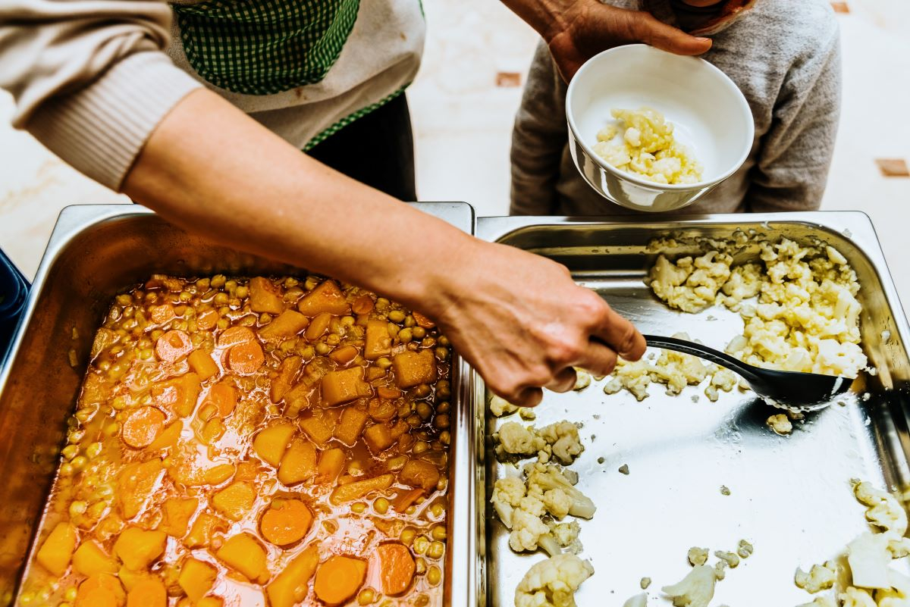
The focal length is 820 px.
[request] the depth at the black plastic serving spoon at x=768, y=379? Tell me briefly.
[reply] Maybe 69.5 centimeters.
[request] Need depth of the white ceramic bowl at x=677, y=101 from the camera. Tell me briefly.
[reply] It's 72.6 centimeters away.
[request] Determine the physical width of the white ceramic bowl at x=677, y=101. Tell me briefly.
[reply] I'd put it at 16.3 centimeters.
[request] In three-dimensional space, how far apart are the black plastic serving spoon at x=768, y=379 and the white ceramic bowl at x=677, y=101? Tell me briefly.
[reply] Roughly 25.4 centimeters.
